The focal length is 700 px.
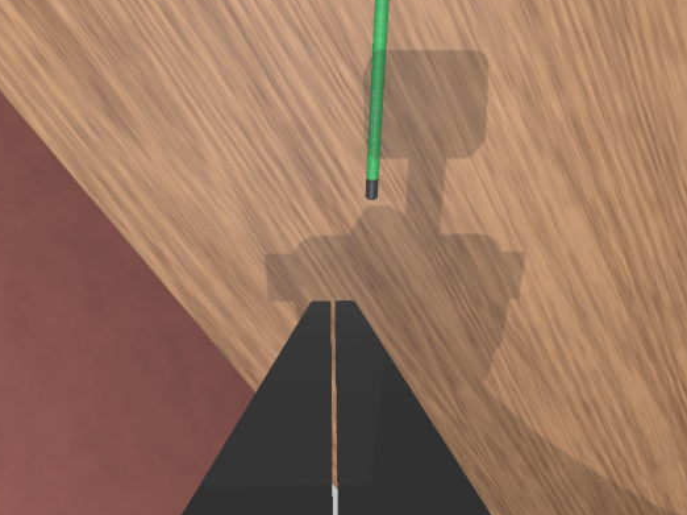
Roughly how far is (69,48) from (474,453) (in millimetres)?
404

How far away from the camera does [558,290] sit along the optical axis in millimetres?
461

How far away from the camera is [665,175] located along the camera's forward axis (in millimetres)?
416

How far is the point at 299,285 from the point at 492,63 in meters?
0.183

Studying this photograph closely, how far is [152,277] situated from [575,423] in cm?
74.1

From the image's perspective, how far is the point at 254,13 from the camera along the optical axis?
362mm

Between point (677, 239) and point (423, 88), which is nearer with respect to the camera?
point (423, 88)

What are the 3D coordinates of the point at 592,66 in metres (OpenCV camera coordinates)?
(0.136, -0.104, 0.379)

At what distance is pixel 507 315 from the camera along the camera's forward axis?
0.472 metres

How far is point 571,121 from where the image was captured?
0.396 meters

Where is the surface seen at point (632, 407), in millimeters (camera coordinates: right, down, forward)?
(215, 112, 521)

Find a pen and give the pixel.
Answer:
[378,75]

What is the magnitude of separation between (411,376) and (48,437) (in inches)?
18.14

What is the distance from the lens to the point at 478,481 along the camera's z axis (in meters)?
0.565

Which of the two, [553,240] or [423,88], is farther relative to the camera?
[553,240]

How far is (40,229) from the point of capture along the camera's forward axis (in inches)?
35.04

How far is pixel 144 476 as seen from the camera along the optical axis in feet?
2.862
